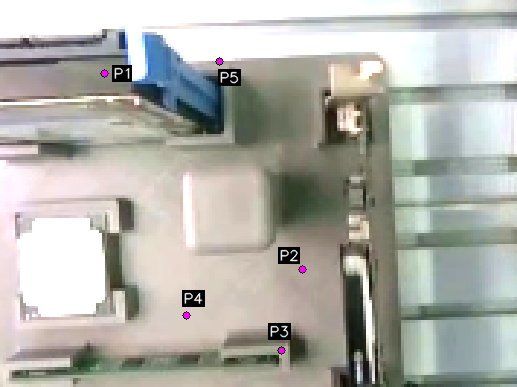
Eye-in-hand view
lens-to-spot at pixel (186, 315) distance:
38 cm
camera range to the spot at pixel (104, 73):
22 cm
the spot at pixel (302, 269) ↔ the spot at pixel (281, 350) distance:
5 cm
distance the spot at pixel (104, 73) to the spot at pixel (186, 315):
18 cm
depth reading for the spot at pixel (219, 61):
37 cm
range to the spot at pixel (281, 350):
35 cm
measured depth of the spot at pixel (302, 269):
37 cm
